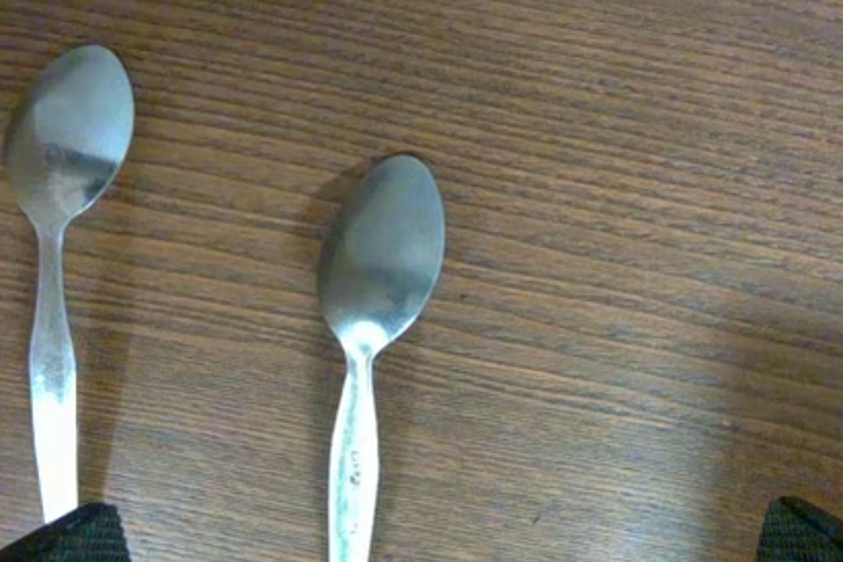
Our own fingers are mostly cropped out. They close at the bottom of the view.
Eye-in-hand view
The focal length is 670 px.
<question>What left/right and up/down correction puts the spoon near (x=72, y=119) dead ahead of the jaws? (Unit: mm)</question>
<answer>Left by 83 millimetres; up by 44 millimetres.</answer>
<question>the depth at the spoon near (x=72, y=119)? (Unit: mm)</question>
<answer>About 147 millimetres.</answer>
